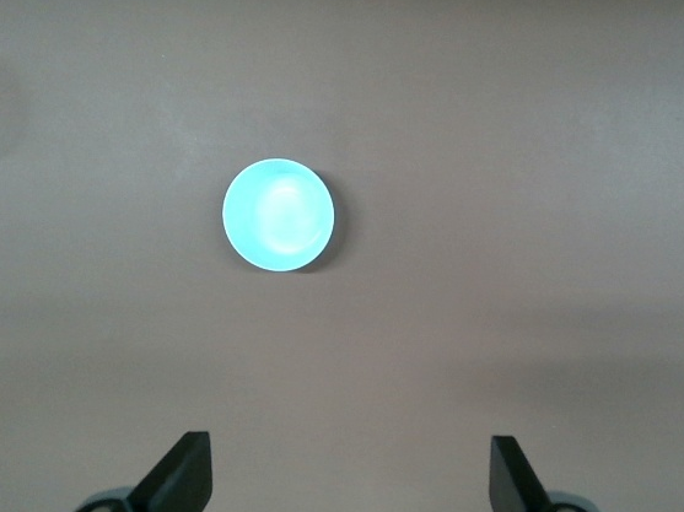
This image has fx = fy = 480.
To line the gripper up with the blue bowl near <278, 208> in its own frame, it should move 11 cm to the left and 9 cm up.
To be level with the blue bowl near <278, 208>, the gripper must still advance 40 cm.
